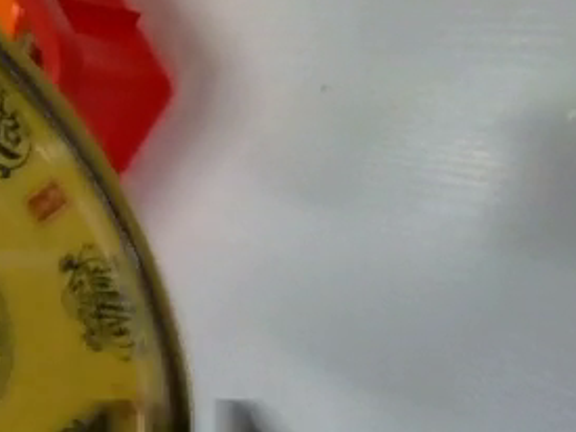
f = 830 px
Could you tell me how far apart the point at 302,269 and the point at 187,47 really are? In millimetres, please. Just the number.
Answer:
132
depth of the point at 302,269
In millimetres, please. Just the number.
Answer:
351
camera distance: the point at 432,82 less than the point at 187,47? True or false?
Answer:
True.
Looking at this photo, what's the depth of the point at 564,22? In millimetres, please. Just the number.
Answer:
277
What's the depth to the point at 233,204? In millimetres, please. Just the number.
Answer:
382
